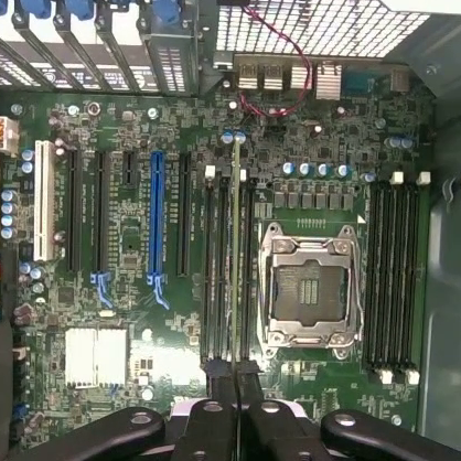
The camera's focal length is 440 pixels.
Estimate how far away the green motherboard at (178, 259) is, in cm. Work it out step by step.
Real size ≈ 30.3 cm
Edge pixels: (20, 267), (425, 249)
Apparent size = √((425 − 20)² + (267 − 249)²) = 405 px
Distance from the camera = focal length × real size ÷ apparent size = 440 × 30.3 ÷ 405 = 32.9 cm
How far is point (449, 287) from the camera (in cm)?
30.9
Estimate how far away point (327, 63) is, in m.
0.293
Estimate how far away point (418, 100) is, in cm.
32.7
